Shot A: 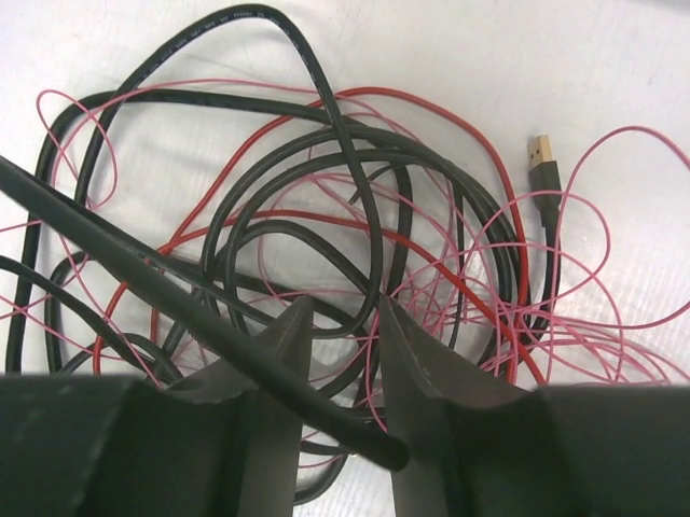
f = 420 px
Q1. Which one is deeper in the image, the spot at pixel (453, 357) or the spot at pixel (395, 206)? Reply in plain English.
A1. Between the spot at pixel (453, 357) and the spot at pixel (395, 206), the one that lies farther from the camera is the spot at pixel (395, 206).

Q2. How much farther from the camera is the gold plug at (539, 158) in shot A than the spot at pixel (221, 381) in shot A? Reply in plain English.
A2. The camera's distance to the gold plug at (539, 158) in shot A is greater than its distance to the spot at pixel (221, 381) in shot A by 0.109 m.

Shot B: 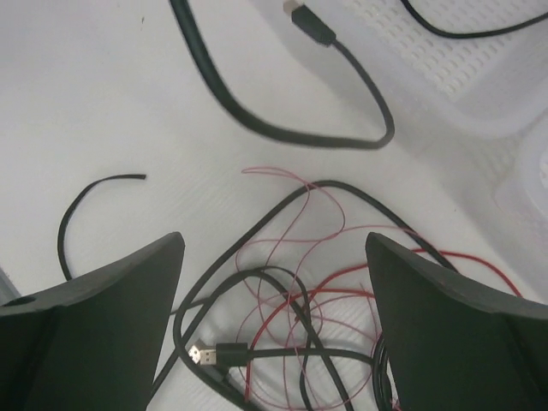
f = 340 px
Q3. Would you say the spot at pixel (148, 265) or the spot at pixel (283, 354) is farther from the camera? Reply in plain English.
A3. From the camera's viewpoint, the farther of the spot at pixel (148, 265) and the spot at pixel (283, 354) is the spot at pixel (283, 354).

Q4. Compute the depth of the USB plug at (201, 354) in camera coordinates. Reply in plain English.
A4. The camera is separated from the USB plug at (201, 354) by 0.283 m.

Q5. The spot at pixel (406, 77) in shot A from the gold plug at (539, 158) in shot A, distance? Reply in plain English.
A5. The 3D distance between the spot at pixel (406, 77) in shot A and the gold plug at (539, 158) in shot A comes to 0.072 m.

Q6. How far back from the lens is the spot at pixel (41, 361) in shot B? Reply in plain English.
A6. The depth of the spot at pixel (41, 361) in shot B is 0.062 m.

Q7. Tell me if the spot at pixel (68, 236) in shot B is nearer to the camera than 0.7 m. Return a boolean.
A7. True

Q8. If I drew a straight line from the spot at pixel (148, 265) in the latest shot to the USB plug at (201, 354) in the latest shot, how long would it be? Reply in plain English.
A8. In the real scene, the spot at pixel (148, 265) in the latest shot and the USB plug at (201, 354) in the latest shot are separated by 0.202 m, point to point.

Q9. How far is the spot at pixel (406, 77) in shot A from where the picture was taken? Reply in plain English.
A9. Looking through the camera, the spot at pixel (406, 77) in shot A is about 0.197 m away.

